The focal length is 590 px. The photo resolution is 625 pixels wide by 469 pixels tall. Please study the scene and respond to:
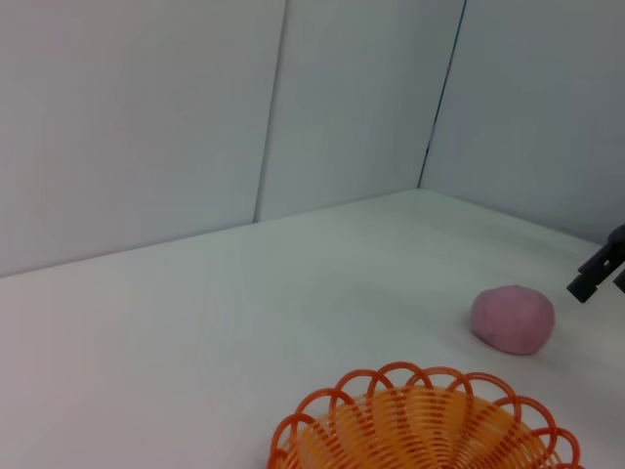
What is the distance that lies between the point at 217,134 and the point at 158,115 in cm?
7.2

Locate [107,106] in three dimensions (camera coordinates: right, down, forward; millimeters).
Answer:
(-156, -104, 474)

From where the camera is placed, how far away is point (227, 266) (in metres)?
0.546

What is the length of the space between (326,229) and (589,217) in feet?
1.256

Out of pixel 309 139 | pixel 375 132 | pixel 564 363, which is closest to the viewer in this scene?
pixel 564 363

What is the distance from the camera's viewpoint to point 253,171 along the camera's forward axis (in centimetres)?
63.1

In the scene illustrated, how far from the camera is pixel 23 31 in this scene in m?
0.406

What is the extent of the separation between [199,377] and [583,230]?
2.096 ft

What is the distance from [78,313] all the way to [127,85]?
0.184 meters

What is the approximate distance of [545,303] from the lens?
1.562ft

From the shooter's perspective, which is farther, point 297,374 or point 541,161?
point 541,161

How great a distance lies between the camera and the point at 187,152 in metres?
0.552

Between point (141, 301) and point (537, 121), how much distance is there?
0.614m

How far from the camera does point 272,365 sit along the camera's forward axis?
406 millimetres

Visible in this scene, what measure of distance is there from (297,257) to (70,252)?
8.27 inches

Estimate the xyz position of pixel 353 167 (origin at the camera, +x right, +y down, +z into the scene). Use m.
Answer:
(0.062, -0.091, 0.774)

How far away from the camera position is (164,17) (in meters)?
0.483

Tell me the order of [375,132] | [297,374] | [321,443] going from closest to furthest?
[321,443] → [297,374] → [375,132]

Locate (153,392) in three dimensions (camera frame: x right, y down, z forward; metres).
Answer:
(-0.091, 0.093, 0.359)

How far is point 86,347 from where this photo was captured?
0.392 metres

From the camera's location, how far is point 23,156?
1.442ft

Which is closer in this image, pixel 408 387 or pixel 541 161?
pixel 408 387

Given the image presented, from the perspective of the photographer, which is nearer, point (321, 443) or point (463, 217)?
point (321, 443)
